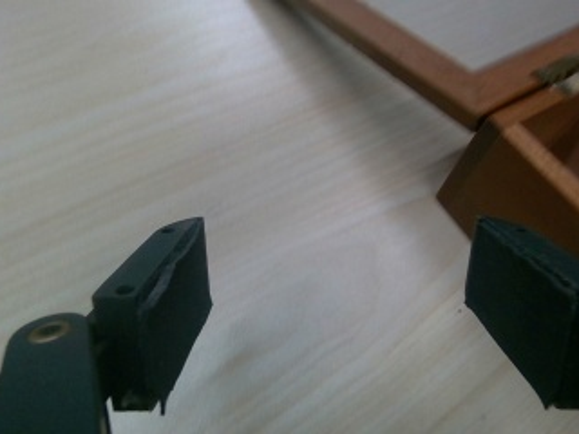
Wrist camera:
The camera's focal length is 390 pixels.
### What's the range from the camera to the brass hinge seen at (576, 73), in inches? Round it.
5 in.

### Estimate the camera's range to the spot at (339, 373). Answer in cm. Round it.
14 cm.

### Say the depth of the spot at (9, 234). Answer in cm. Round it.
16 cm.

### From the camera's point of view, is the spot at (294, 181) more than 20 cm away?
No.

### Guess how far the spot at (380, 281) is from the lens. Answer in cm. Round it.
15 cm.

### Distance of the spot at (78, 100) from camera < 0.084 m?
No.

